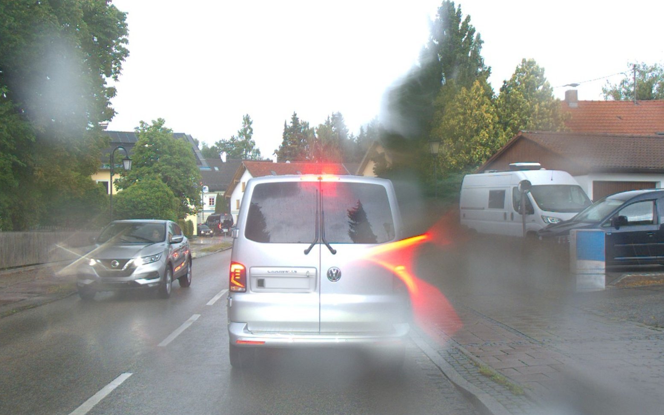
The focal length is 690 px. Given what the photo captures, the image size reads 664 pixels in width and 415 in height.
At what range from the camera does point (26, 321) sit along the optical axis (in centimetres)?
1080

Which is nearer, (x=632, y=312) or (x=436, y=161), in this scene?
(x=632, y=312)

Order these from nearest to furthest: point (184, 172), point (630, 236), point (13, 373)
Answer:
point (13, 373), point (630, 236), point (184, 172)

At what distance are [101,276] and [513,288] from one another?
851 cm

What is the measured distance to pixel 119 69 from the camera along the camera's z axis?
1129 inches

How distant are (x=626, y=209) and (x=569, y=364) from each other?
10901 mm

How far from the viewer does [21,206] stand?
24892 mm

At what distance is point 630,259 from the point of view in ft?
49.7

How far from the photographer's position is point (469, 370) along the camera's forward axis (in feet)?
23.1

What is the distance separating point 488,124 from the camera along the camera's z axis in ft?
91.9

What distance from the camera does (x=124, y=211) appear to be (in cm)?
4448

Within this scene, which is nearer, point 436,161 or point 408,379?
point 408,379

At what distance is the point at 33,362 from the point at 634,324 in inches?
313

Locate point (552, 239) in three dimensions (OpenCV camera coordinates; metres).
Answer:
(4.56, 0.64, 14.37)

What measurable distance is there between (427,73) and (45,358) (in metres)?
26.0

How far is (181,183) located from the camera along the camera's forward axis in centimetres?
5217

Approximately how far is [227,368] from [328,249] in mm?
1427

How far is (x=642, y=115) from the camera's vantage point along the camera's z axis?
37315 mm

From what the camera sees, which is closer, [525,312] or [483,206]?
[525,312]

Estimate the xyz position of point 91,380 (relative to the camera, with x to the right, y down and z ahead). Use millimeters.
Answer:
(-2308, 1577, 6499)

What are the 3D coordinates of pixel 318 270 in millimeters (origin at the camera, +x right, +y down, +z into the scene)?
(-127, 566, 6497)

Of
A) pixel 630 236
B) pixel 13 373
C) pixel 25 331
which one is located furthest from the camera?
pixel 630 236

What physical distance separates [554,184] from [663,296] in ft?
25.7
